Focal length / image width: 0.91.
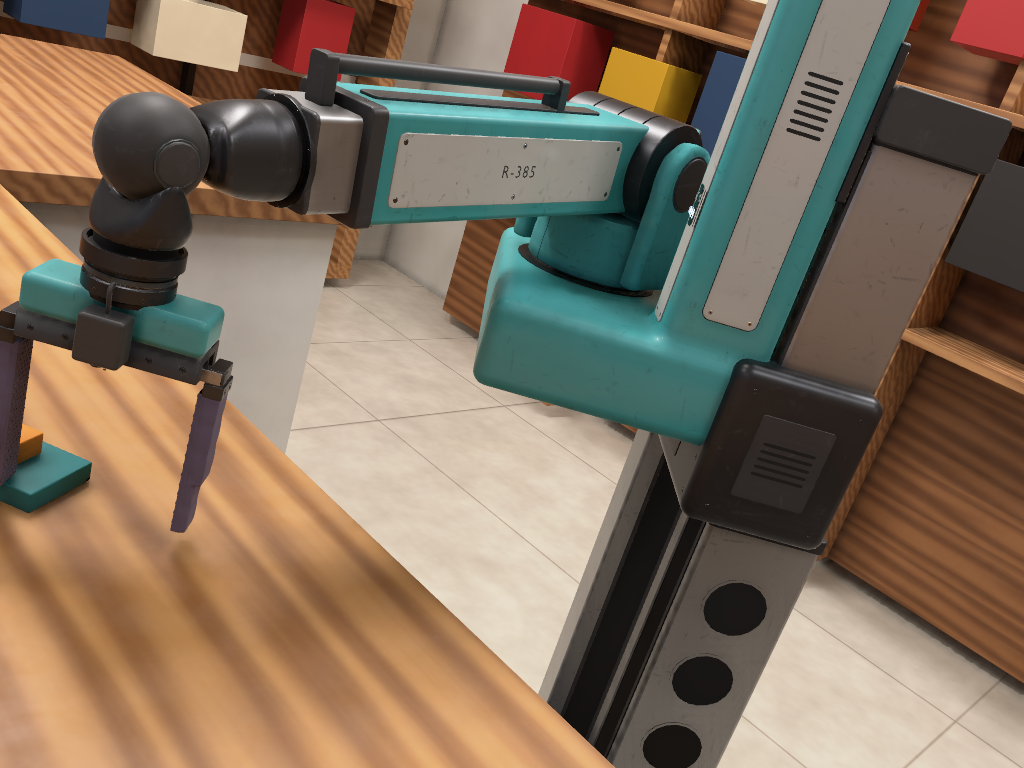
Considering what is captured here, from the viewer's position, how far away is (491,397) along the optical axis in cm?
358.4

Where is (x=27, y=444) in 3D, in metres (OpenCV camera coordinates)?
(-0.383, 0.048, 0.741)

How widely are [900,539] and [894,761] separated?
32.01 inches

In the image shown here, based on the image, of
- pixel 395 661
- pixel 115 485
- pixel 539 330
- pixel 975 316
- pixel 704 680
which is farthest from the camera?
pixel 975 316

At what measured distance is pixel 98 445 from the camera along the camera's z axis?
2.730 feet

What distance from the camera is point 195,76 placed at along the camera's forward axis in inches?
141.40

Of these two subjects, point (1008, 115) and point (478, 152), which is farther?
point (1008, 115)

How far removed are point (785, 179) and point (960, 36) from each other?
6.467ft

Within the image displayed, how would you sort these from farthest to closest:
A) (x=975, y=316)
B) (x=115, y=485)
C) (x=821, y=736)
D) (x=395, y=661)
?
(x=975, y=316), (x=821, y=736), (x=115, y=485), (x=395, y=661)

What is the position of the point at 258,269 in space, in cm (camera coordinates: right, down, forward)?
(-50.6, -22.9, 186.8)

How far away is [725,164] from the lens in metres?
0.826

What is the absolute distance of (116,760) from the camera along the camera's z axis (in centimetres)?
53.6

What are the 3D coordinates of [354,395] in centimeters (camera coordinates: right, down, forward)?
(-54.5, 4.0, 323.8)

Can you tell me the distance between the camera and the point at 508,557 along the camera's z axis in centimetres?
256.2

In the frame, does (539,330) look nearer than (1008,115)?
Yes

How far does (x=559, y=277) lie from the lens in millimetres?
998

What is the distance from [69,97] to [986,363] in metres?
2.307

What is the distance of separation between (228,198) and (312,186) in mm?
1087

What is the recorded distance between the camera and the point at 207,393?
678 mm

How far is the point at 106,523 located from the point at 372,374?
107.50 inches

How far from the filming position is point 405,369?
11.781ft

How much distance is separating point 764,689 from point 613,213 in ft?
5.580

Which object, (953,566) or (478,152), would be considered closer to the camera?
(478,152)
